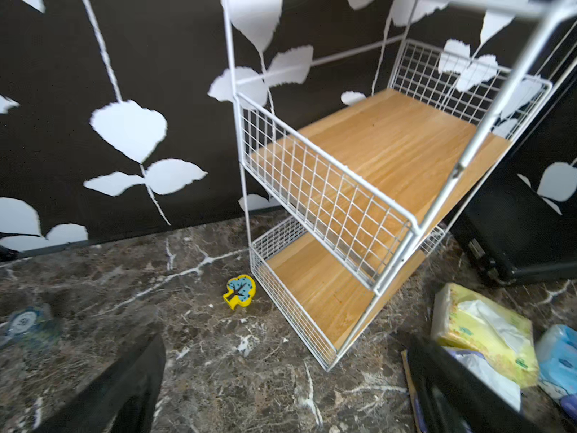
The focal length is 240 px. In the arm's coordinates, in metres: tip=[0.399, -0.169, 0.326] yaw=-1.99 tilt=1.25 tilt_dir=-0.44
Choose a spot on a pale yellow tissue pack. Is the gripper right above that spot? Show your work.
Pale yellow tissue pack: at (473, 323)
Where the gripper would land: (275, 432)
Offset right in the image ≈ 0.296 m
Offset up in the image ≈ 0.115 m
Image right, in the arm's axes = (cos(yaw), sin(yaw)) = (cos(-1.99), sin(-1.99)) = (-0.407, -0.913)
Image up, in the arm's axes = (-sin(yaw), cos(yaw)) = (0.913, -0.407)
Move = offset right · image right + offset up · image up = 0.296 · (-0.407, -0.913) + 0.115 · (0.913, -0.407) = (-0.015, -0.317) m
Target = tip + move = (0.399, -0.169) + (-0.015, -0.317) = (0.384, -0.486) m
Distance to move = √((-0.015)² + (-0.317)²) = 0.317 m
Lined up (within 0.02 m)? 0.317 ≥ 0.02, so no
